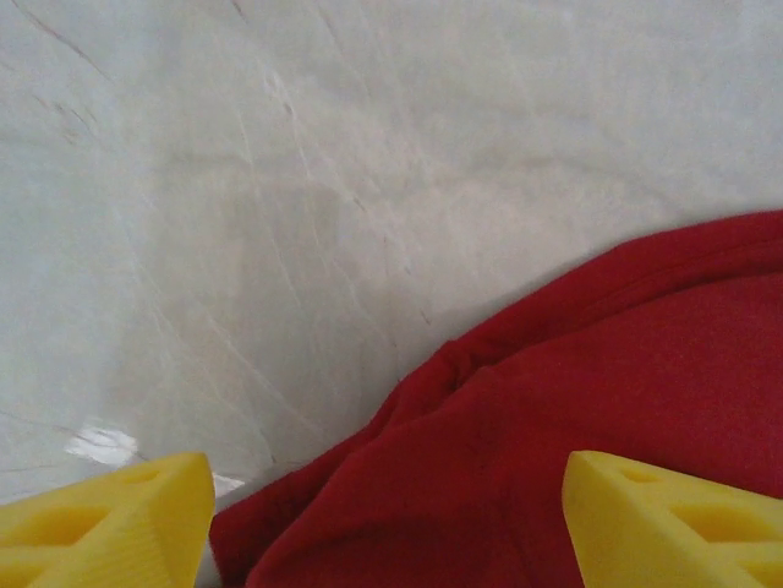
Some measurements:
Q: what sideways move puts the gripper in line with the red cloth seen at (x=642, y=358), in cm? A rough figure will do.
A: For the red cloth seen at (x=642, y=358): 7 centimetres right.
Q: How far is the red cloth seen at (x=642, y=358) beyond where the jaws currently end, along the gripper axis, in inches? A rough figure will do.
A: Still 2 inches.
